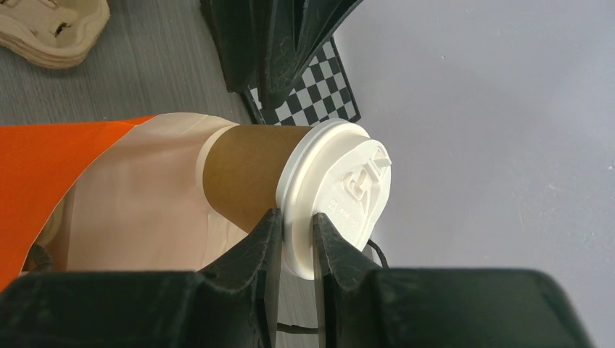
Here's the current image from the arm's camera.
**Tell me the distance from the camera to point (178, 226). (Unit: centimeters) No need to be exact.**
~23 cm.

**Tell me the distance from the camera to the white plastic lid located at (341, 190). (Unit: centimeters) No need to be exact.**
~15 cm.

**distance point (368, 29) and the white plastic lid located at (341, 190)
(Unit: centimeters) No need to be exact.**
~68 cm.

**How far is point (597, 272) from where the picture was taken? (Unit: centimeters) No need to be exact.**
~54 cm.

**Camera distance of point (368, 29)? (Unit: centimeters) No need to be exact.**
~73 cm.

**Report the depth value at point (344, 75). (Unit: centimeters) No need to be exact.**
~75 cm.

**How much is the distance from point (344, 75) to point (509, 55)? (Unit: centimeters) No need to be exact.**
~33 cm.

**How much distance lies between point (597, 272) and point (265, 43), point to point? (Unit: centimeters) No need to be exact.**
~69 cm.

